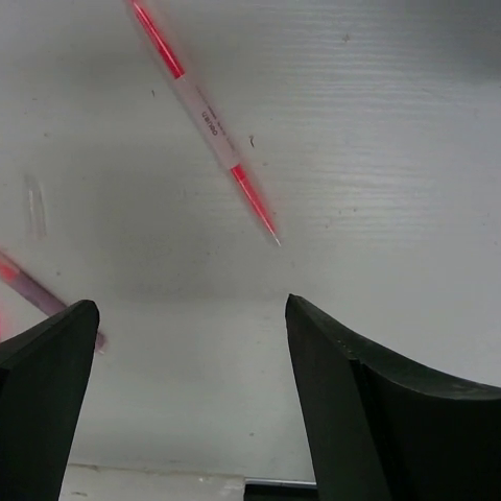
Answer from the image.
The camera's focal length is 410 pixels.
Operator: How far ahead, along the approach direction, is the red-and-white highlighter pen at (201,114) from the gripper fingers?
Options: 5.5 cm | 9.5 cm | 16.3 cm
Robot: 9.5 cm
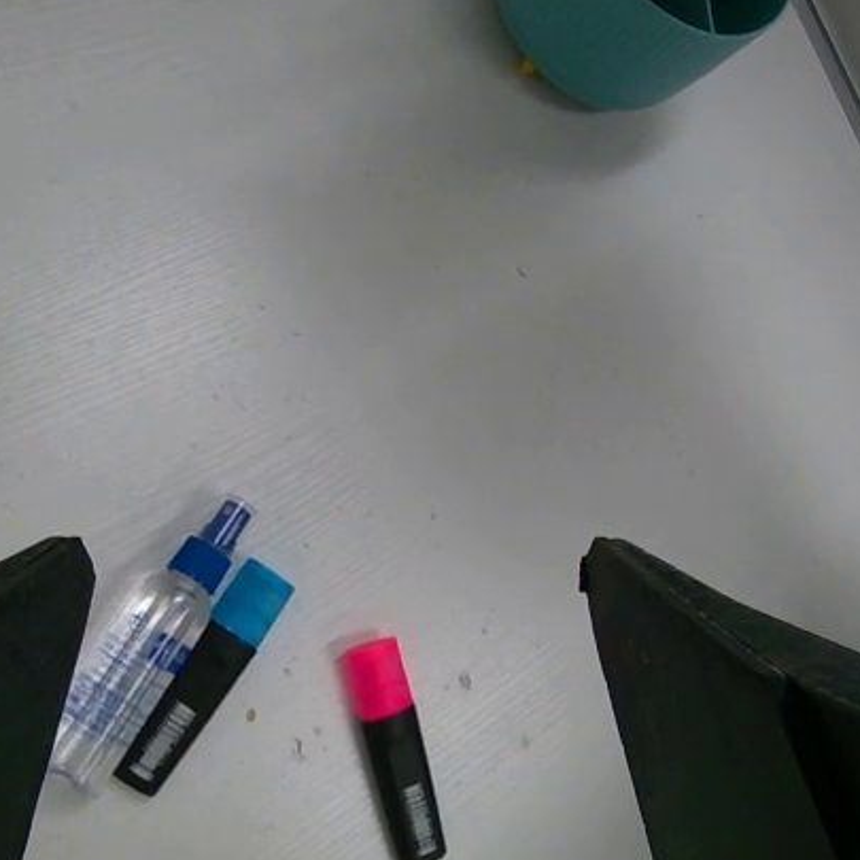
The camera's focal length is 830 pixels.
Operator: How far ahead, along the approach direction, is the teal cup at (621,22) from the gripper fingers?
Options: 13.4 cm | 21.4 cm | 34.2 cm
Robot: 34.2 cm
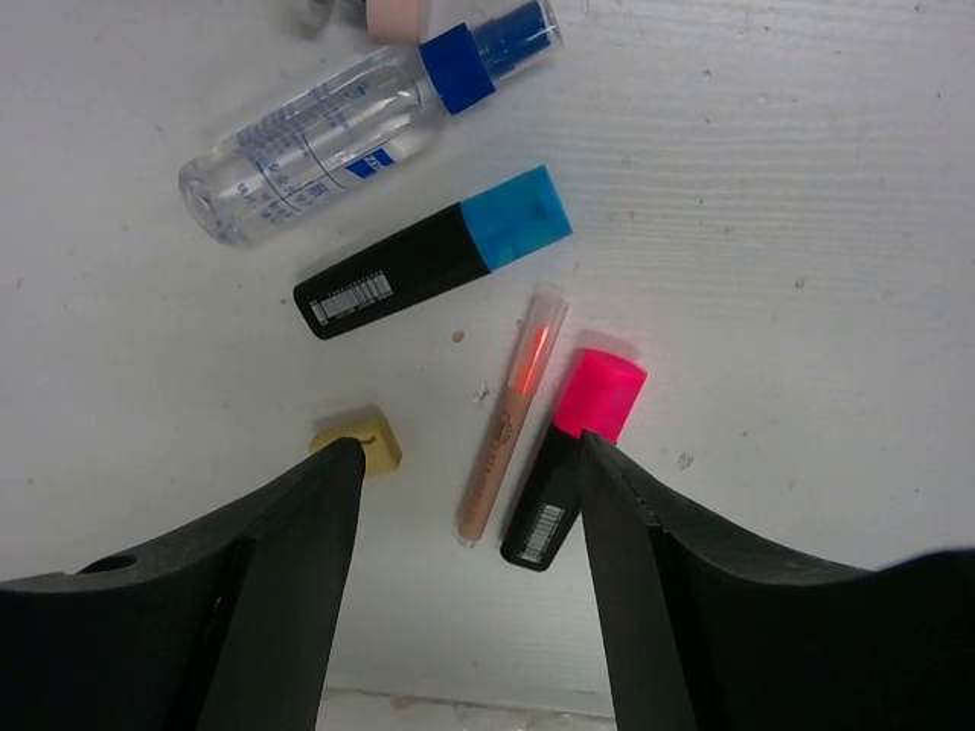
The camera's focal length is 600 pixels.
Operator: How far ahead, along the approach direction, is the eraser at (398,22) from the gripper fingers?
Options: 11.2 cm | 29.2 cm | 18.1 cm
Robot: 11.2 cm
